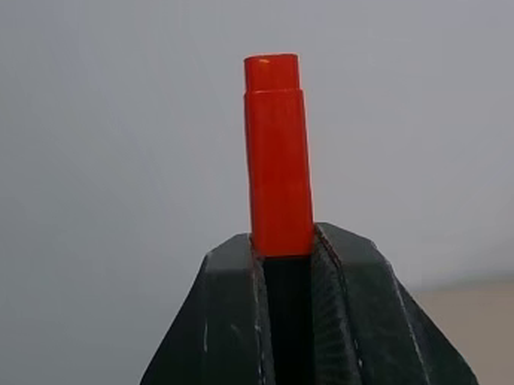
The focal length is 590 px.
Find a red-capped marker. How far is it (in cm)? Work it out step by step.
Location: (276, 154)
Opposite edges: (271, 54), (284, 255)
Size in the image = √((284 − 271)² + (255 − 54)²) = 201 px
Physical size ≈ 3.4 cm
Depth = focal length × physical size ÷ size in the image = 590 × 3.4 ÷ 201 = 10.0 cm
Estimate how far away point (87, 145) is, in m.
0.742
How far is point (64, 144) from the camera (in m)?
0.746
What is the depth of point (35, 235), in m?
0.779
